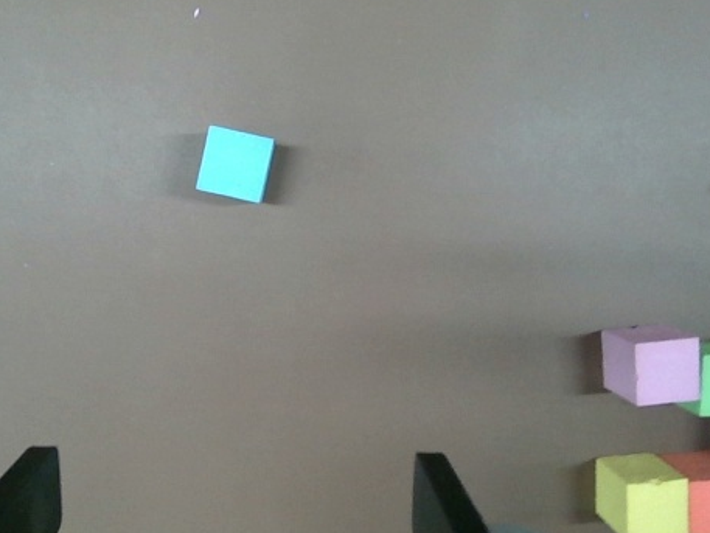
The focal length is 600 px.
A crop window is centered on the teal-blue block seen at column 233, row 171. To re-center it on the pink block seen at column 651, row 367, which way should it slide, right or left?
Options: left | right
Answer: right
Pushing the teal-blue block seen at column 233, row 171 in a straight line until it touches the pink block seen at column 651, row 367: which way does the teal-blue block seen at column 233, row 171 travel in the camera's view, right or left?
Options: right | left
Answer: right
